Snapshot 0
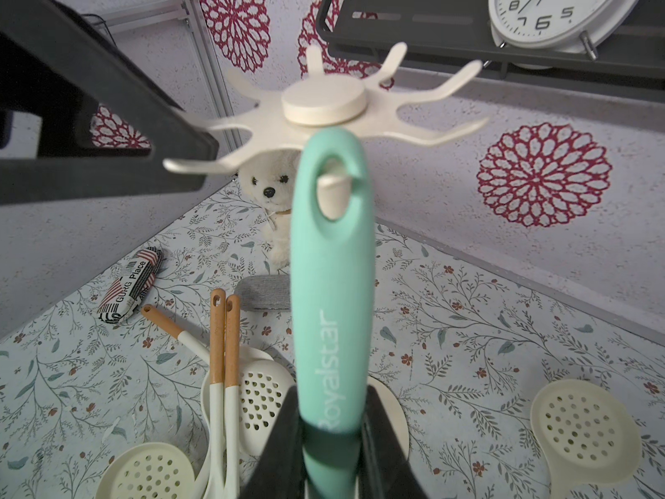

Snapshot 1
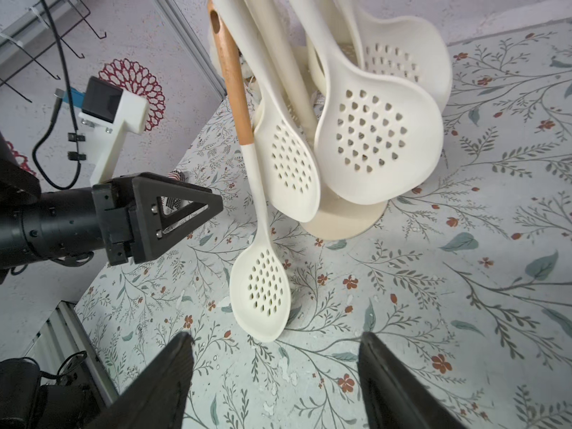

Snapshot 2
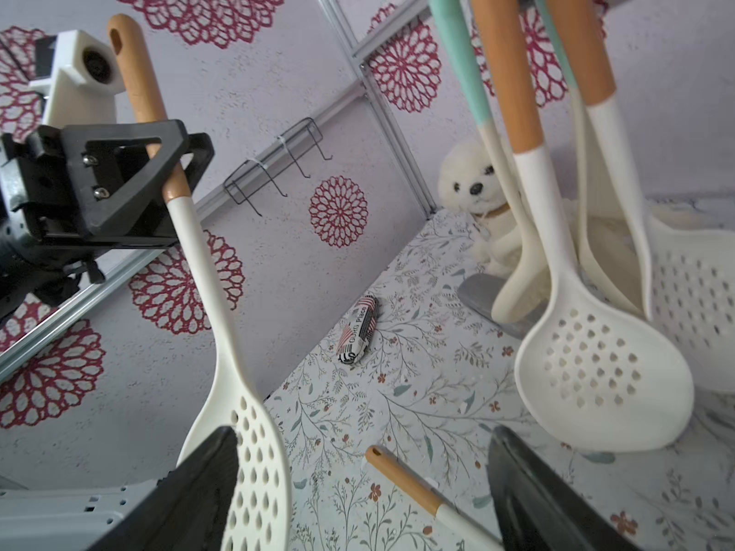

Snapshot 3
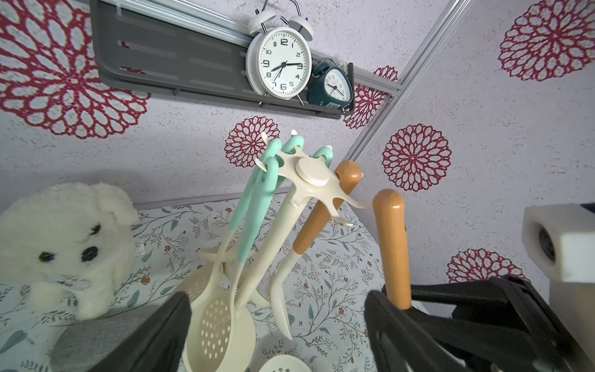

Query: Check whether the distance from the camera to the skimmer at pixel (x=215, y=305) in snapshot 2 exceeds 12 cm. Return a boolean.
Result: true
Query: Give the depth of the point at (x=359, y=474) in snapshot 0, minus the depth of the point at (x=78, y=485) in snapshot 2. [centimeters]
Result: -50.4
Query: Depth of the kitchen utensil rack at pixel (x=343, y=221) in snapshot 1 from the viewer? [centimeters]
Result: 34.0
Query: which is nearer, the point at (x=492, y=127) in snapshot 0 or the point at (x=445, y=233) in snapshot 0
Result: point at (x=492, y=127) in snapshot 0
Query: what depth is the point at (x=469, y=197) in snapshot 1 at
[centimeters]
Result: 28.7
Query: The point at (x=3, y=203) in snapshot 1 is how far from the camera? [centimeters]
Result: 17.1
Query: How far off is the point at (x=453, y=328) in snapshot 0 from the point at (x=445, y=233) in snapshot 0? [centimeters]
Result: 21.1
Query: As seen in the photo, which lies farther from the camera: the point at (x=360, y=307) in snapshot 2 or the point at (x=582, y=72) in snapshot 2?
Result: point at (x=360, y=307) in snapshot 2
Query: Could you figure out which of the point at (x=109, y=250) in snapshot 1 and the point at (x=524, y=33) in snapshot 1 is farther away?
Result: point at (x=524, y=33) in snapshot 1
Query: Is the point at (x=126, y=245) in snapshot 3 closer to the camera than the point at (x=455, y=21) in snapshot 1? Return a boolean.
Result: true
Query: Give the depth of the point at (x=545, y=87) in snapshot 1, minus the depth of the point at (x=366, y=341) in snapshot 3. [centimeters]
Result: -18.4
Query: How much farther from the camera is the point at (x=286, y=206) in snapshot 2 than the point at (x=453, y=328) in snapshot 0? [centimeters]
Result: 25.1
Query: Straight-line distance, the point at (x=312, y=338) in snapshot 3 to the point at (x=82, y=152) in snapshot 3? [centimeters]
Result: 59.2
